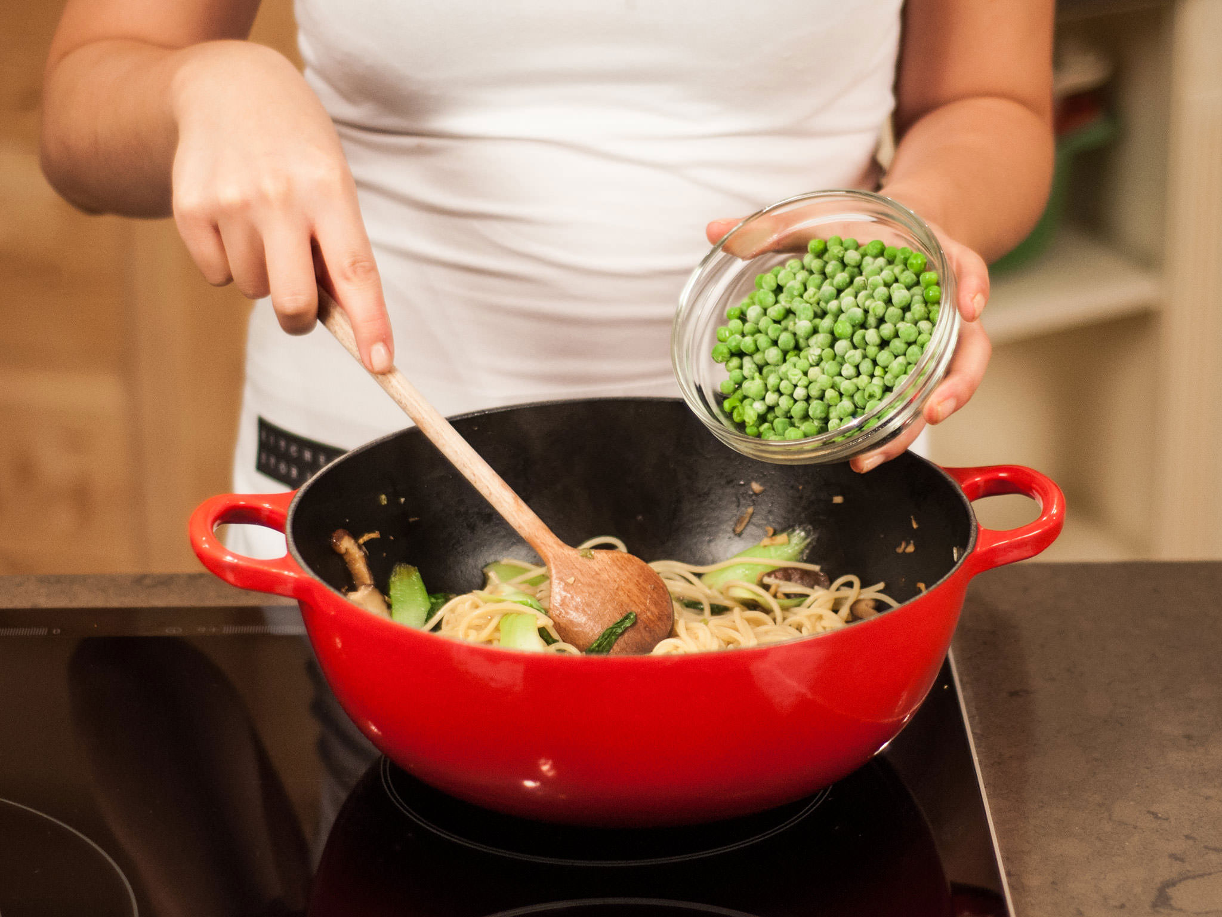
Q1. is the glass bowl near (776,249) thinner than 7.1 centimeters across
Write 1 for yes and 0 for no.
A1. 0

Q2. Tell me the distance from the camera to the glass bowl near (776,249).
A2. 97.1 centimeters.

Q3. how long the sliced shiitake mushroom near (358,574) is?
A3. 4.9 centimeters.

